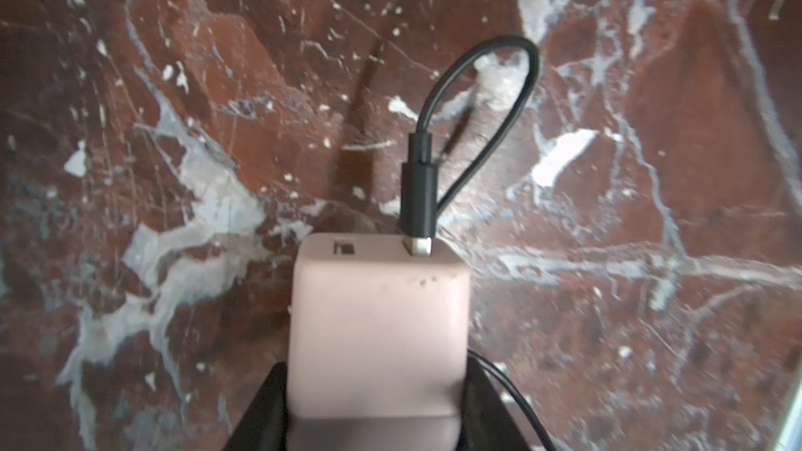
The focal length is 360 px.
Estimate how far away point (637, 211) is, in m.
0.133
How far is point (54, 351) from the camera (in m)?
0.099
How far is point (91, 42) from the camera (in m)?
0.093
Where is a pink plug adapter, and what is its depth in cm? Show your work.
Location: (379, 303)
Edge pixels: (289, 347), (466, 356)
Span in pixels = sqrt((466 - 289)**2 + (356 - 347)**2) = 177 px
Physical span ~ 3.9 cm
Distance = focal length * physical span / span in pixels = 360 * 3.9 / 177 = 7.9 cm
